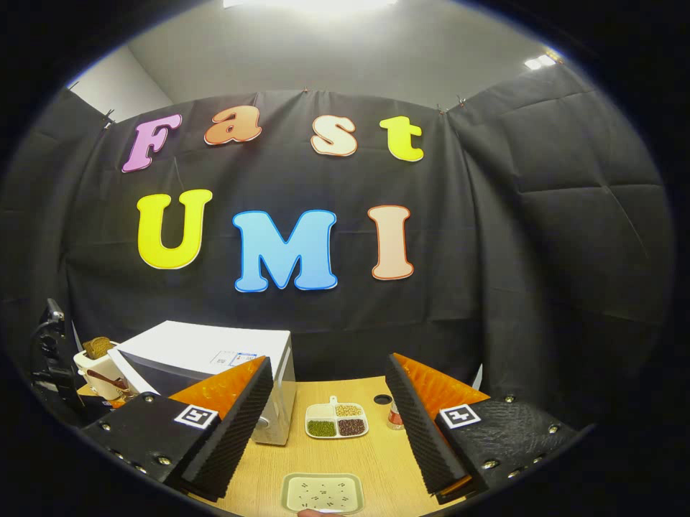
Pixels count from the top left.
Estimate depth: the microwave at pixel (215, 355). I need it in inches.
About 15.1 in.
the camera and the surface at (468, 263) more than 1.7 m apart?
No.
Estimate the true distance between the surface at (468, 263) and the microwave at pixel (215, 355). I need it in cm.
About 83.4 cm.
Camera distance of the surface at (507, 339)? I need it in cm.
About 53.9 cm.
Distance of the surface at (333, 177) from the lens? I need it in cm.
About 74.5 cm.
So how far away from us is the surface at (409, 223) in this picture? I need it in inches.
About 31.3 in.
